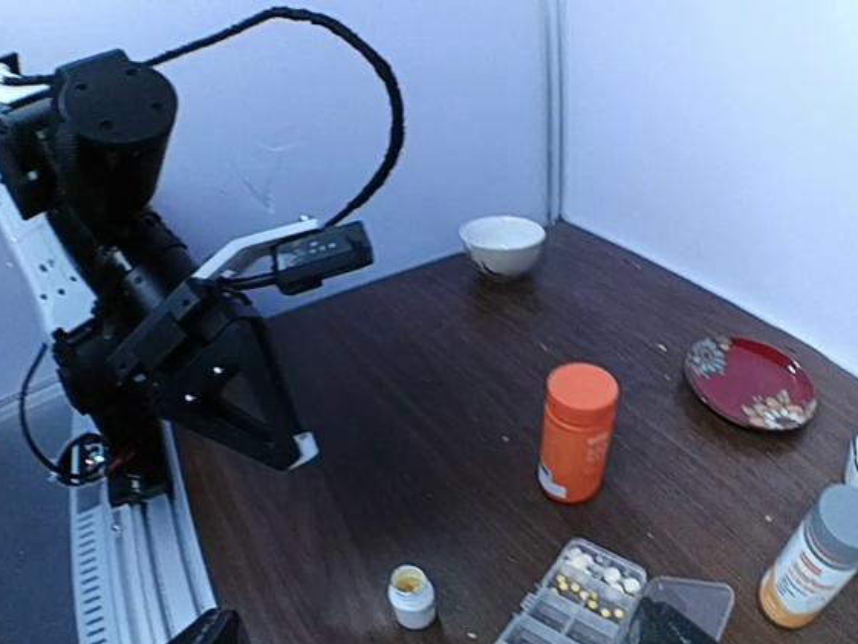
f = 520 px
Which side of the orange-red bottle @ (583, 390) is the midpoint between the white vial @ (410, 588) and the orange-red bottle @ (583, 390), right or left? left
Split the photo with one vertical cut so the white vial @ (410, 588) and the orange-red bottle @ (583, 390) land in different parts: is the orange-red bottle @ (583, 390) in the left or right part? right
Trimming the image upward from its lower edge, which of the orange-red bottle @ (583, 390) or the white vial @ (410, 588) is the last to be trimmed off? the orange-red bottle
